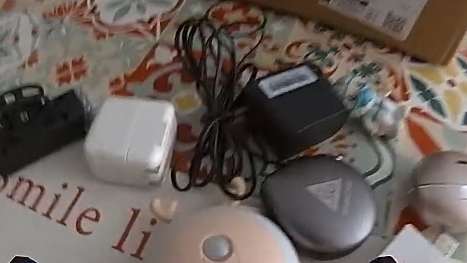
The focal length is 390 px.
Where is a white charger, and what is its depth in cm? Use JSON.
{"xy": [130, 142], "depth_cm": 20.1}
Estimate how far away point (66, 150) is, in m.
0.235
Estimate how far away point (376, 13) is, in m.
0.258
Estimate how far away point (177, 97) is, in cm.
25.7
